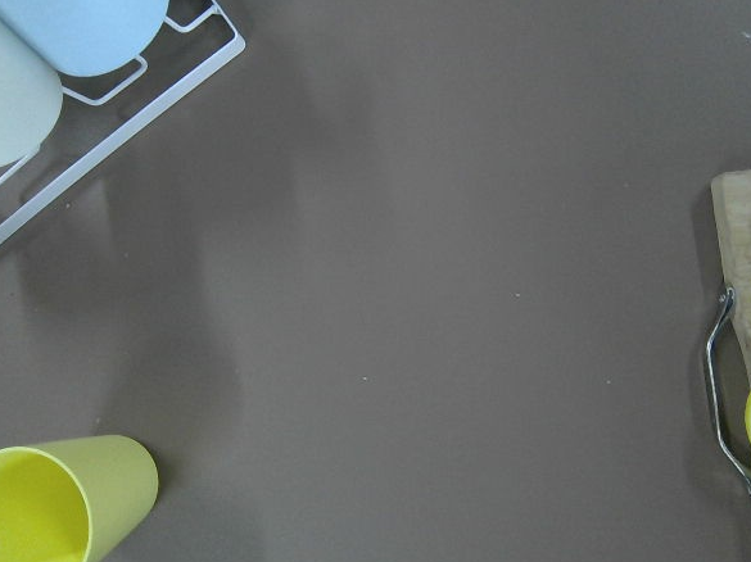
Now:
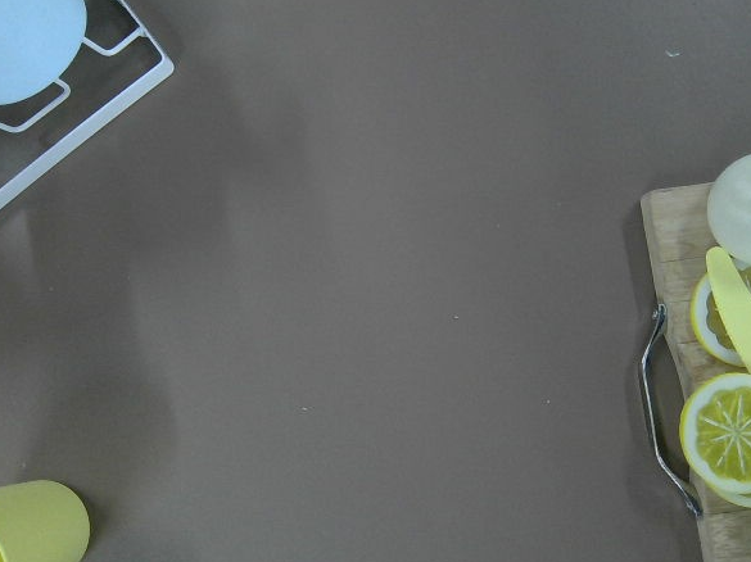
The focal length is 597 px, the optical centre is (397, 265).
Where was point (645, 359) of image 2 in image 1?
[710, 343]
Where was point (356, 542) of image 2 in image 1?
[412, 510]
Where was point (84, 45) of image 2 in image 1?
[164, 23]
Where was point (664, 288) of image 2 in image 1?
[733, 272]
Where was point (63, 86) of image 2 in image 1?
[141, 62]
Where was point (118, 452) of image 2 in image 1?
[186, 413]
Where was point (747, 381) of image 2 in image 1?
out of view
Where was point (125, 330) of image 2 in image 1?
[195, 297]
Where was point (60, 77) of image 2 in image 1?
[141, 53]
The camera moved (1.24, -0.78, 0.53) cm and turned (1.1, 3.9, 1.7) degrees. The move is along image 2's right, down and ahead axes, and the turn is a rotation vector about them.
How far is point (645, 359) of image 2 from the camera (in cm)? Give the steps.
In image 1: (710, 343)
Lens distortion: small
Without the rotation = (710, 343) rotated by (-1.1, -3.9, -1.7) degrees = (663, 344)
Shift in x = 663 - 645 = 18 px
Pixels from centre = 663 - 397 = 266 px
Depth = (focal length × move right - pixels from centre × move ahead) / shift = (597 × 1.24 - 266 × 0.53) / 18 = (740.28 - 140.98) / 18 = 599.3 / 18 = 33.3 cm
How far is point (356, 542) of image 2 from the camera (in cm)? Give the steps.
In image 1: (412, 510)
Lens distortion: small
Without the rotation = (412, 510) rotated by (-1.1, -3.9, -1.7) degrees = (379, 524)
Shift in x = 379 - 356 = 23 px
Pixels from centre = 379 - 397 = -18 px
Depth = (focal length × move right - pixels from centre × move ahead) / shift = (597 × 1.24 - (-18) × 0.53) / 23 = (740.28 - (-9.54)) / 23 = 749.82 / 23 = 32.6 cm
